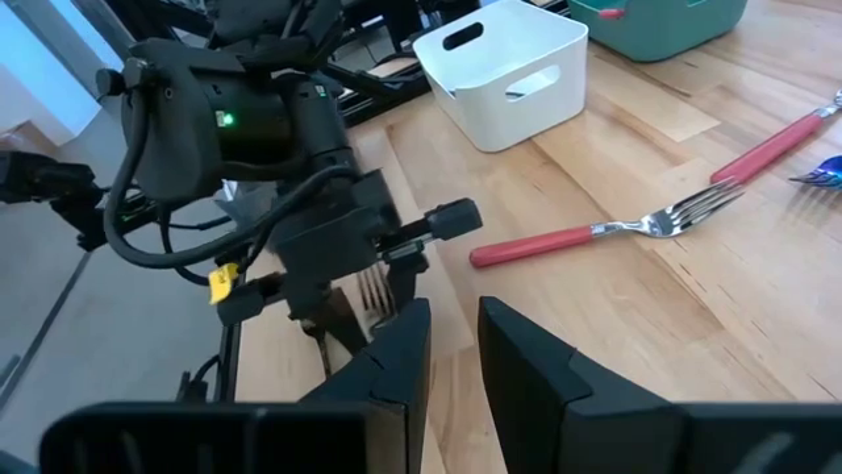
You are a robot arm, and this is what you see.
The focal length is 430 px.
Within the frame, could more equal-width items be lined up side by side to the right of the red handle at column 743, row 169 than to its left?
No.
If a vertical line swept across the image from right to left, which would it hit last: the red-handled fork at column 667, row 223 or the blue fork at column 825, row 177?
The red-handled fork.
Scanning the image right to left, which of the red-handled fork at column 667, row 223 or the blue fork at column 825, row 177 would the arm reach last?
The red-handled fork.
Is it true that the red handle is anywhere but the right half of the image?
No.
